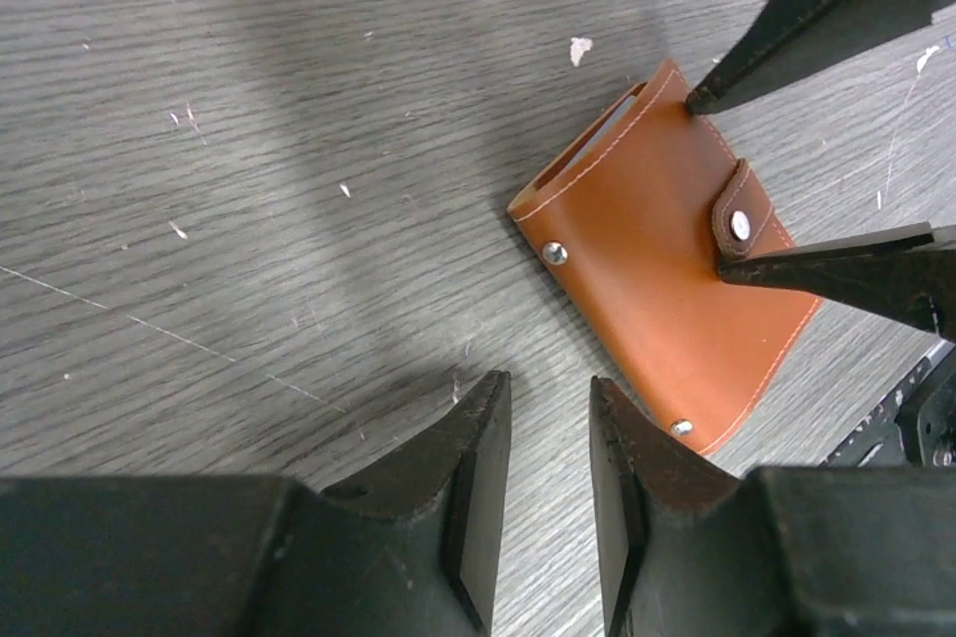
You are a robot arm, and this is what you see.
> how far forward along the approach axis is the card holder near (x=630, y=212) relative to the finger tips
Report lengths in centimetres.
about 4.4cm
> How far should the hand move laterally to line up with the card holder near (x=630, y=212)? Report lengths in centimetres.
right by 2.3cm
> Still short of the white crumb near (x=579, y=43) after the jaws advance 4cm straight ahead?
yes
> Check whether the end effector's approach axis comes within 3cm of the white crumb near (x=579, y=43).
no
